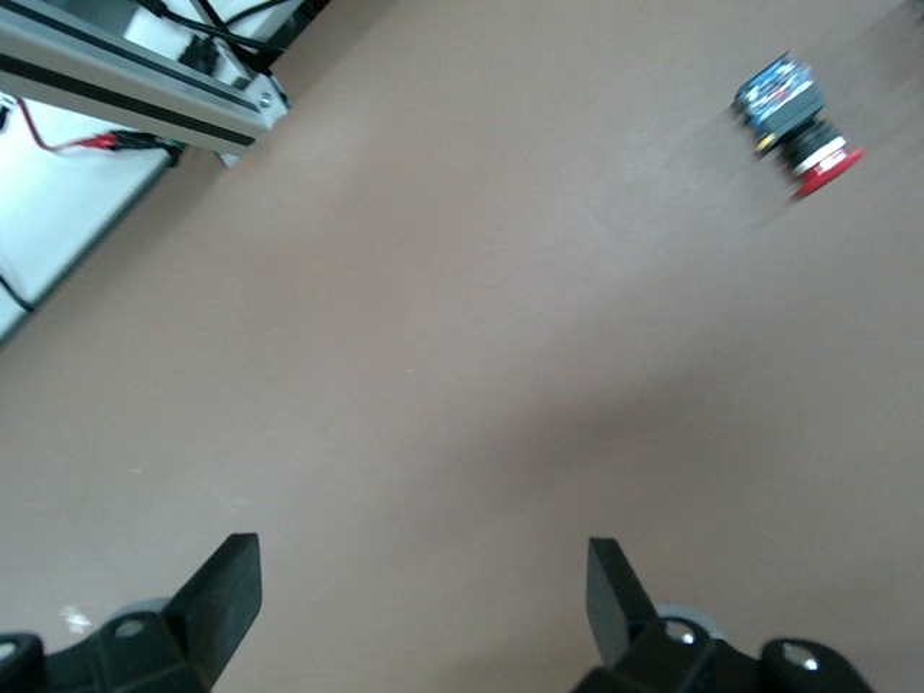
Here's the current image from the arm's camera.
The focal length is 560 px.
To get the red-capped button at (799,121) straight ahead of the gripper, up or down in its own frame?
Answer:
up
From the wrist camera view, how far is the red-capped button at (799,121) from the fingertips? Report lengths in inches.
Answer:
13.1
